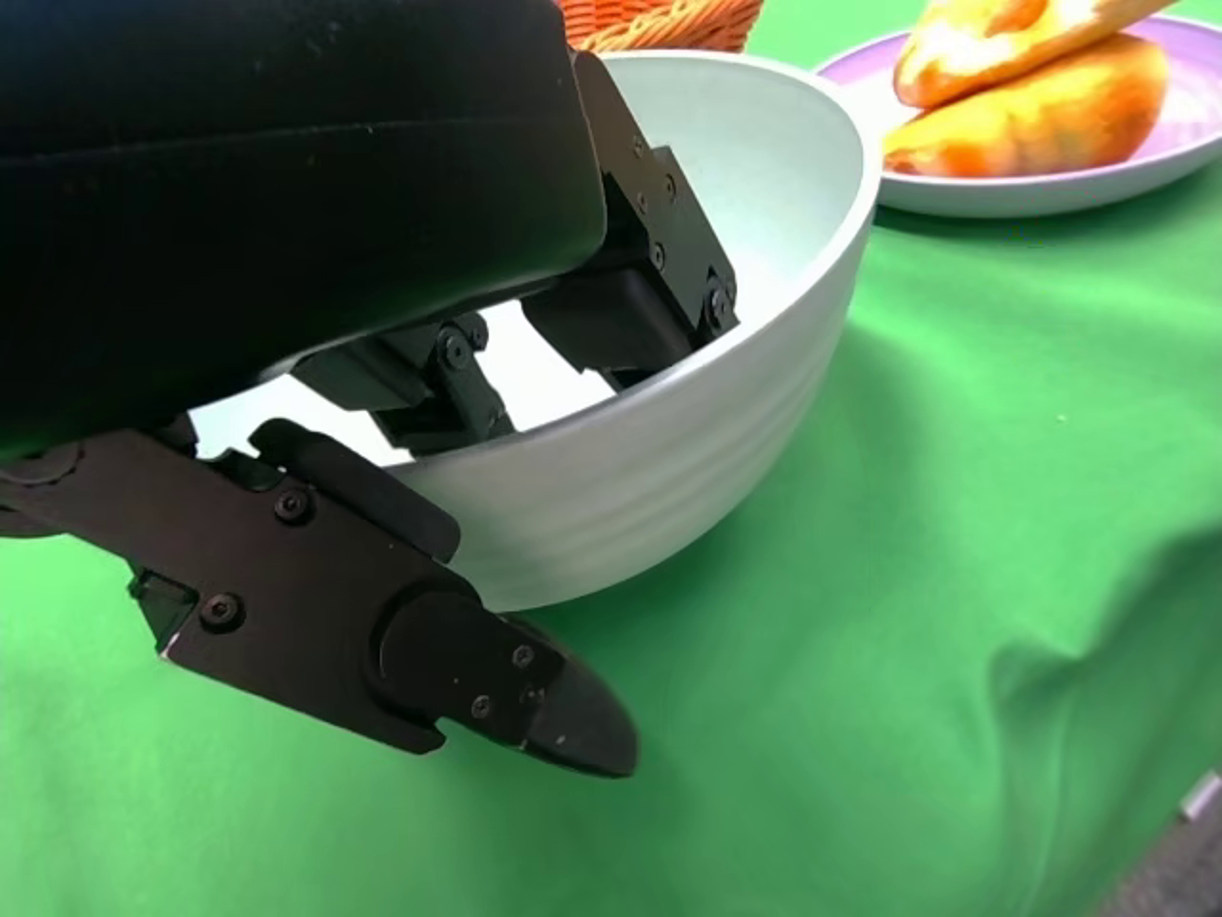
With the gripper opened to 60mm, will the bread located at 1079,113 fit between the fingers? yes
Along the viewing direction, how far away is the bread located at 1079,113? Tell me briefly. 270mm or so.
